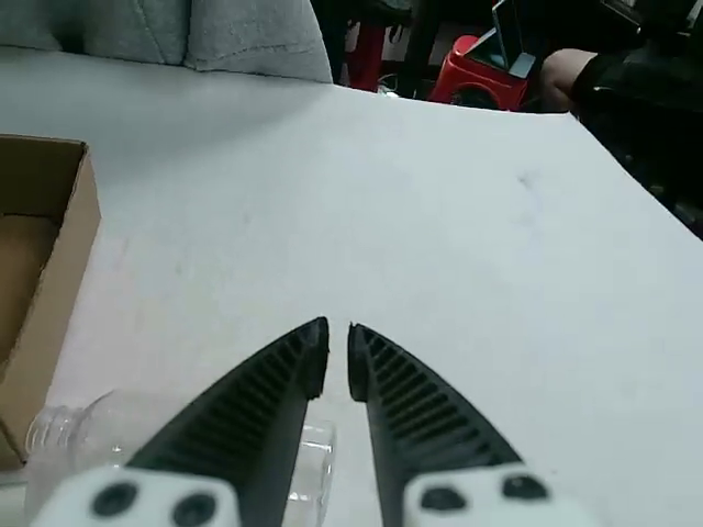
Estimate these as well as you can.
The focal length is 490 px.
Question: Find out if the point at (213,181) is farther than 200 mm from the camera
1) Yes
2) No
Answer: 1) Yes

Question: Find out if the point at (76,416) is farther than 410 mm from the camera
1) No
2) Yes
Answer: 1) No

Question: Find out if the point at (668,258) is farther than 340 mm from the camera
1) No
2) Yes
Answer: 2) Yes

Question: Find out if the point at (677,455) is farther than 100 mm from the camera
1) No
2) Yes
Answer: 2) Yes

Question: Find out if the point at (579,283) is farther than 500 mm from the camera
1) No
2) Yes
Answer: 1) No

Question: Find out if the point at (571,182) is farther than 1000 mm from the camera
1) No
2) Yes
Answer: 1) No

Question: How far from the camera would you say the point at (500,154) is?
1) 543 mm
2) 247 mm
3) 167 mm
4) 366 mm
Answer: 1) 543 mm

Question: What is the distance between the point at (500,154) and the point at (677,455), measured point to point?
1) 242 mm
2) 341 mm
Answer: 2) 341 mm

